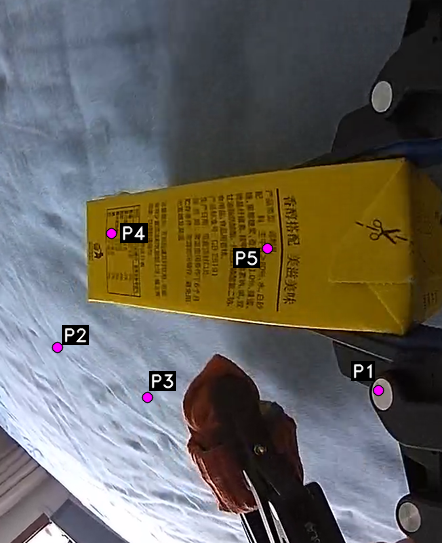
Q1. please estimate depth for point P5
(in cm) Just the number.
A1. 10.4

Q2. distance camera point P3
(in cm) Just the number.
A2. 33.6

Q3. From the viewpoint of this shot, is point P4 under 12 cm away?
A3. No.

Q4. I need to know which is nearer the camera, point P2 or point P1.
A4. point P1

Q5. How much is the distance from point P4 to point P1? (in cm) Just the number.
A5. 10.8

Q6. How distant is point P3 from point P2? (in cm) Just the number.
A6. 14.8

